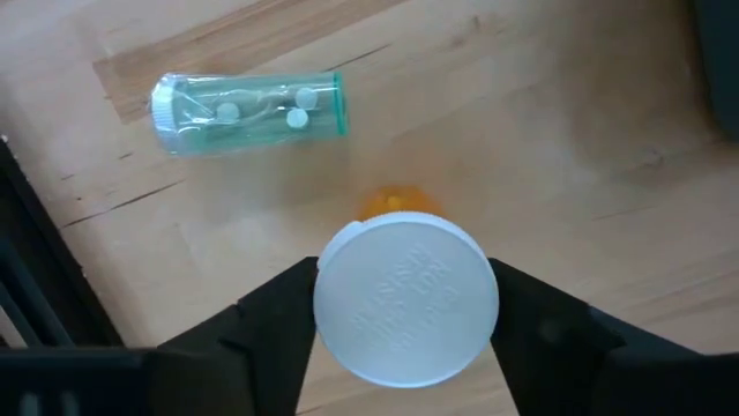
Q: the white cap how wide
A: 45 millimetres.
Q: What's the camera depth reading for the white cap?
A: 93 millimetres.
